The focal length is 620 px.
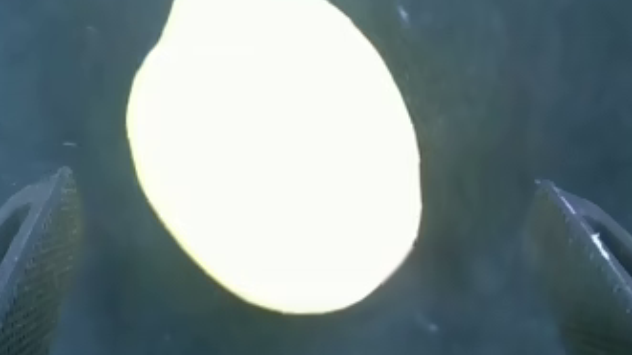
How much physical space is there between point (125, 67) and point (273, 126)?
64 millimetres

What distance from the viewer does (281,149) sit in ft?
0.46

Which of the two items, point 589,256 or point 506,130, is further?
point 506,130

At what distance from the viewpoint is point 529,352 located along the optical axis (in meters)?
0.20

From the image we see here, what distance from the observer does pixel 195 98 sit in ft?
0.45

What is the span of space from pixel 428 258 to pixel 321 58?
0.274ft

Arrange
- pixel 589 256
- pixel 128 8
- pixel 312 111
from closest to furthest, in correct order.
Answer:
pixel 589 256, pixel 312 111, pixel 128 8

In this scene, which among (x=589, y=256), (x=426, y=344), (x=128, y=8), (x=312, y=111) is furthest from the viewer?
(x=426, y=344)

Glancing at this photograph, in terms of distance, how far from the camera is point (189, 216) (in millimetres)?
141

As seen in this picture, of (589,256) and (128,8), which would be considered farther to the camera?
(128,8)

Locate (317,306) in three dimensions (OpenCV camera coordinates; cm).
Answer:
(0.0, 3.1, 14.8)

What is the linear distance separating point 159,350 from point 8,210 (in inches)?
4.43

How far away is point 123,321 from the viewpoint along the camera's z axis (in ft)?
0.66

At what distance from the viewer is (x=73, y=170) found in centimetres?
18.6

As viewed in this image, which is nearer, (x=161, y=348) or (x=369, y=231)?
(x=369, y=231)

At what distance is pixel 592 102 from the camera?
0.594ft

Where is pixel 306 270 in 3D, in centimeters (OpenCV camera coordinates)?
(-0.2, 2.2, 14.5)

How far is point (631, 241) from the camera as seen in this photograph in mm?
109

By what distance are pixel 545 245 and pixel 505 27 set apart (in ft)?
0.24

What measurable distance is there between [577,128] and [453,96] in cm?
3.6

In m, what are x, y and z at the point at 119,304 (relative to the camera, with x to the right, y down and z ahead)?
(-0.066, 0.042, 0.200)

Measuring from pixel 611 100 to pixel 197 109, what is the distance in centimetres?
11.6

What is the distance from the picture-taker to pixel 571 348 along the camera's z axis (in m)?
0.11
